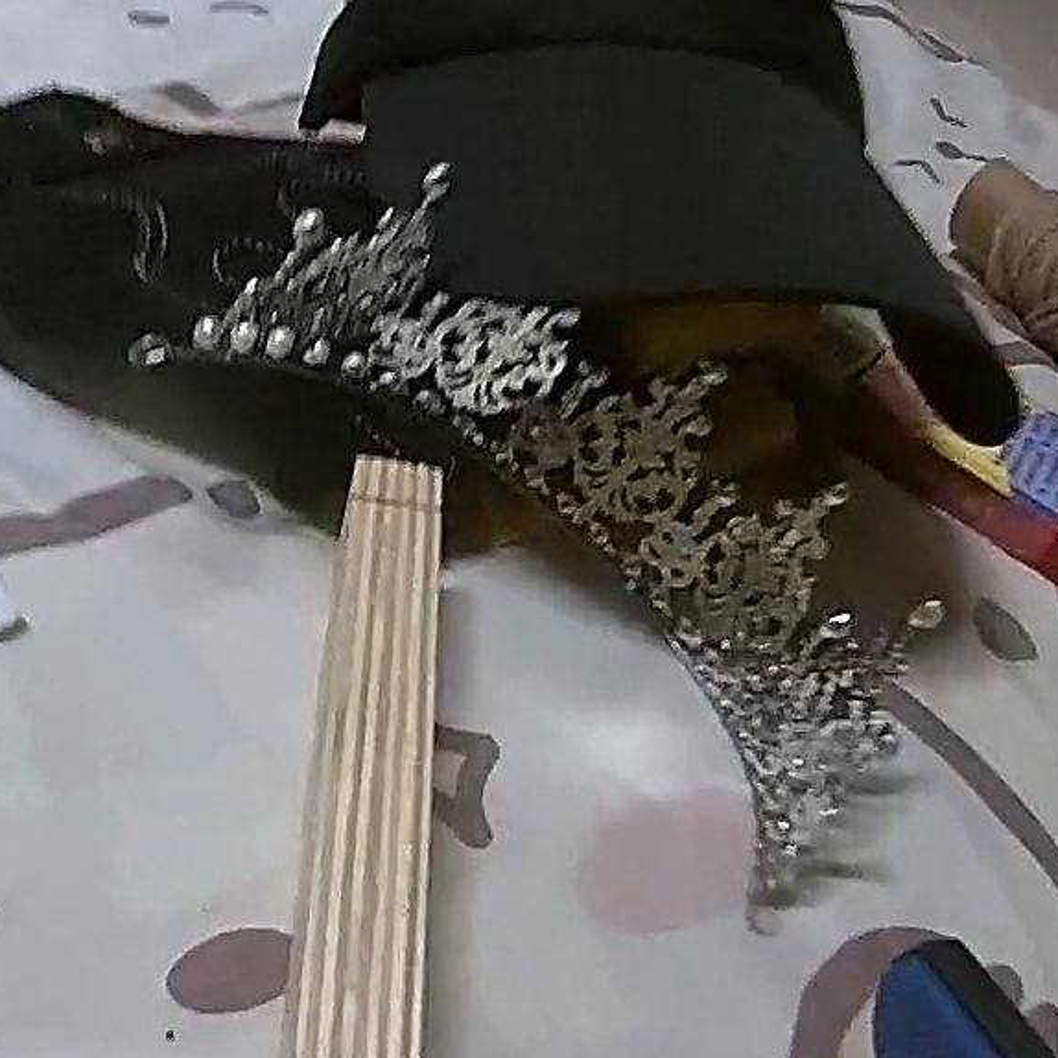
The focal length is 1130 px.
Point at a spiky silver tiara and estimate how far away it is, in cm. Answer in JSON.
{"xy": [588, 454], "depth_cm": 25.2}
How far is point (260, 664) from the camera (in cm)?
22.1
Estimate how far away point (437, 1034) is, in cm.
17.8
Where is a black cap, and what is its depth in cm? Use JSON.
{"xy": [625, 141], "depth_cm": 22.6}
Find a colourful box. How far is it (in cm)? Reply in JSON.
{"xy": [1049, 481], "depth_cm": 28.5}
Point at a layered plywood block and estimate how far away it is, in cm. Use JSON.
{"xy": [376, 786], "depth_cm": 17.2}
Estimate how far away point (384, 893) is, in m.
0.161
